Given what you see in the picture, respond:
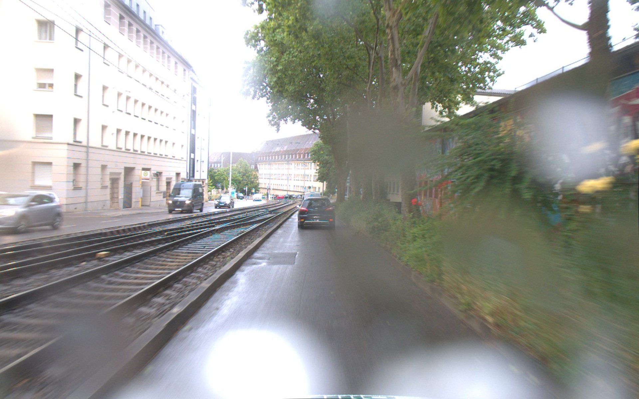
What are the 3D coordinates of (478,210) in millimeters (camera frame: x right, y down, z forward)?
(2481, 222, 8695)

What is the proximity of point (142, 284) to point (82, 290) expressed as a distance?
3.59 ft

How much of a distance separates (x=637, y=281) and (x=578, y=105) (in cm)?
1123

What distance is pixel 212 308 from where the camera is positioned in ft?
22.3

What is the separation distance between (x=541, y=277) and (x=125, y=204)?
153 ft

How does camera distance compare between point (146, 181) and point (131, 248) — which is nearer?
point (131, 248)

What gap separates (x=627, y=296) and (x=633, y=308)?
28 centimetres

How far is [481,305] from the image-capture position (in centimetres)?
651

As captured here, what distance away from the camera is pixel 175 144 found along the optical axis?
206 ft

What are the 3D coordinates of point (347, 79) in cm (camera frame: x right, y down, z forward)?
(141, -694, 3347)

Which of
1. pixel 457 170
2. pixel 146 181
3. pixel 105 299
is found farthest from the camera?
pixel 146 181

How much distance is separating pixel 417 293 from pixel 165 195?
176 feet

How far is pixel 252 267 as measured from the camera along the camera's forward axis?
431 inches

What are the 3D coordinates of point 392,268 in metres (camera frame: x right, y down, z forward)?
(1.39, 1.42, 11.11)

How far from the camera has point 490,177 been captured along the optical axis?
870 centimetres

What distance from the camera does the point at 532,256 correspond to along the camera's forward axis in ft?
20.1

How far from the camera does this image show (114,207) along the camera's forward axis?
44792 mm

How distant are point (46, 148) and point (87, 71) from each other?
6.17 metres

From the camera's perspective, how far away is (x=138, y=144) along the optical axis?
49.6 m

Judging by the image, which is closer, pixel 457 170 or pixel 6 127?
pixel 457 170

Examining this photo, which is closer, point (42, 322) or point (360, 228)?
point (42, 322)

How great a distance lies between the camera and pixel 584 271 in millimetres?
4582

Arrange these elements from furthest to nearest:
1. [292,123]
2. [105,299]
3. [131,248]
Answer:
1. [292,123]
2. [131,248]
3. [105,299]
